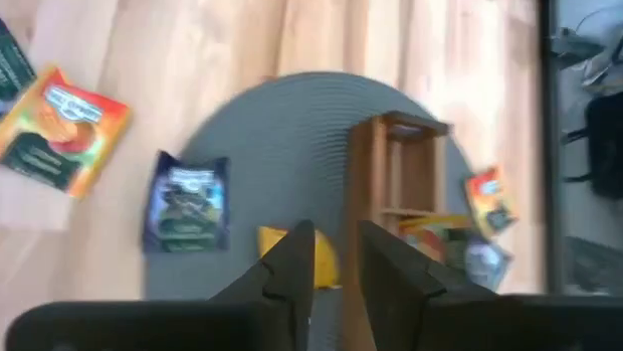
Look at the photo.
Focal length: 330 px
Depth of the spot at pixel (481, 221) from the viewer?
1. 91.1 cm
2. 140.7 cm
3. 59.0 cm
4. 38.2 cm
4.
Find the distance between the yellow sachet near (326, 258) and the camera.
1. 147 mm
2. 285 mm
2.
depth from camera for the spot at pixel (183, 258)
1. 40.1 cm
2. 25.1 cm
2.
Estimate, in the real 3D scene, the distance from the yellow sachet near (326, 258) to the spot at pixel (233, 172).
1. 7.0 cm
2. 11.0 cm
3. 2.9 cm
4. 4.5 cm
2.
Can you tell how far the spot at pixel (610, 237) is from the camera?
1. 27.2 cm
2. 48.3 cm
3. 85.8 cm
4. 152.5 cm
2.
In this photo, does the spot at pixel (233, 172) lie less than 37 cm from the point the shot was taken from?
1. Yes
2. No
1.
